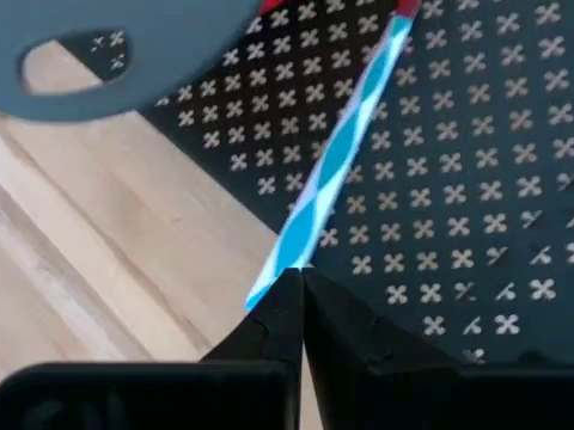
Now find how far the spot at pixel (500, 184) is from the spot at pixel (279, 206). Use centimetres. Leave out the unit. 7.8
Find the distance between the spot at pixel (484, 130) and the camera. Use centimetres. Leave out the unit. 13.7
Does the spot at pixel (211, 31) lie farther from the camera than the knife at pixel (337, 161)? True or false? false
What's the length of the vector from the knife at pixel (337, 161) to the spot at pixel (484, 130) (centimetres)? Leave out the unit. 5.1
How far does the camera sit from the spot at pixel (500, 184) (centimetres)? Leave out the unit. 13.6
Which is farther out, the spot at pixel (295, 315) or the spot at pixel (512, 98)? spot at pixel (512, 98)
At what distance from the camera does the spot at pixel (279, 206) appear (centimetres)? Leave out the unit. 15.4
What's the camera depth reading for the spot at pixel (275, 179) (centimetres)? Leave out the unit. 15.5
